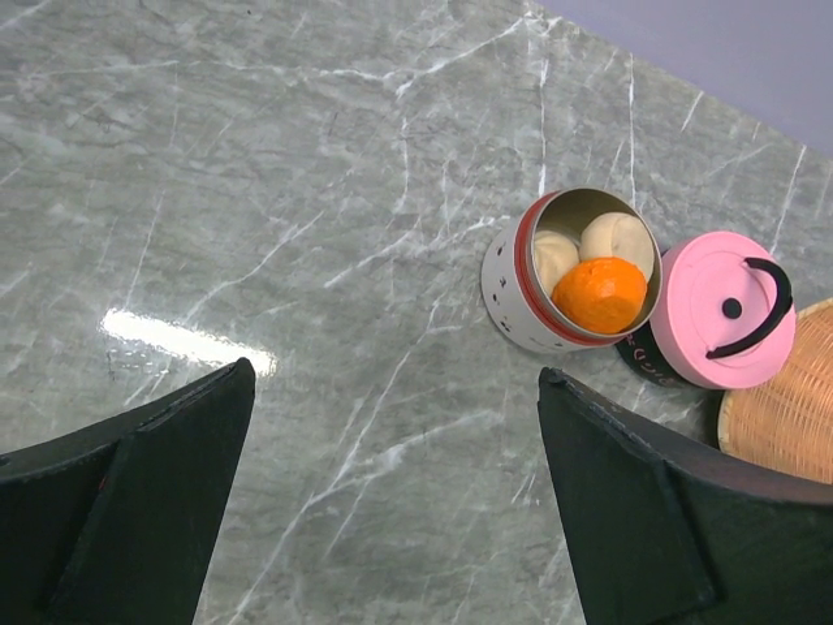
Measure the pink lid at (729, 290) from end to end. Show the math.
Physical span ~ 12.4 cm
Opposite edges: (711, 387), (740, 234)
Span in the image = sqrt((740 - 711)**2 + (387 - 234)**2) = 156 px
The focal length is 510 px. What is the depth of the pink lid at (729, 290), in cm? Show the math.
Depth = focal length * physical span / span in the image = 510 * 12.4 / 156 = 40.5 cm
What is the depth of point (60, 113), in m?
0.34
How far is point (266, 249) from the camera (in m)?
0.36
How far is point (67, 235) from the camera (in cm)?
32.6
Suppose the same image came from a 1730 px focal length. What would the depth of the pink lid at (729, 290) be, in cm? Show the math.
Depth = focal length * physical span / span in the image = 1730 * 12.4 / 156 = 137.5 cm
